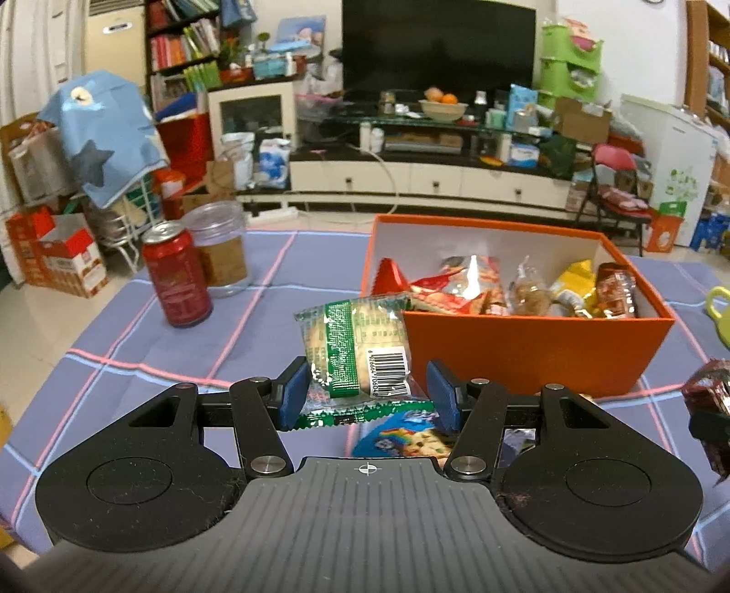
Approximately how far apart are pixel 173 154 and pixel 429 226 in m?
1.679

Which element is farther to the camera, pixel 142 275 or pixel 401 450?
pixel 142 275

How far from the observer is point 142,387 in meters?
0.277

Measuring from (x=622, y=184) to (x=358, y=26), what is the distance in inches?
61.78

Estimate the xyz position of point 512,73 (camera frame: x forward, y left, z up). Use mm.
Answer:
(1397, -718, 1092)

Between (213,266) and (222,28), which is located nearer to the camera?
(213,266)

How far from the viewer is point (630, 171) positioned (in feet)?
4.060

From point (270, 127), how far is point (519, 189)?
127.3cm

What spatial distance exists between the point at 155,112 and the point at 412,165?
164.1cm

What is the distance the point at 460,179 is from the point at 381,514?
1571 mm

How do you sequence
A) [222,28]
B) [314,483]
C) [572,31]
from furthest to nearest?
1. [222,28]
2. [572,31]
3. [314,483]

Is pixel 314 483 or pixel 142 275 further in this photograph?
pixel 142 275

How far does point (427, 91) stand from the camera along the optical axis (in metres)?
1.436

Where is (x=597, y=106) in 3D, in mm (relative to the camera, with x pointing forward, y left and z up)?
(1286, -1150, 921)

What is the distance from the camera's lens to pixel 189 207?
1.366m

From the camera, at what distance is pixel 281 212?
1.556m

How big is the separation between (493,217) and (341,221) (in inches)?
28.90

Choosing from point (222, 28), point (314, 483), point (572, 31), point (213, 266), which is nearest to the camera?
point (314, 483)

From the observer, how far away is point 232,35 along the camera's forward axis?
4.742ft

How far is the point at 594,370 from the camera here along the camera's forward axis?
24.8 cm

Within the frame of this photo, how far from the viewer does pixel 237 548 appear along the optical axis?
39 mm

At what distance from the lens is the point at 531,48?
4.249ft

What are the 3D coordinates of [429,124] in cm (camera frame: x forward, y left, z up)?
(144.1, -26.0, 74.9)
